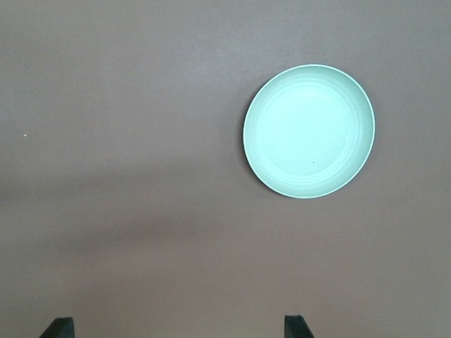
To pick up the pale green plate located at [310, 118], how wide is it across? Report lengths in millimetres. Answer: Somewhere near 222 millimetres.
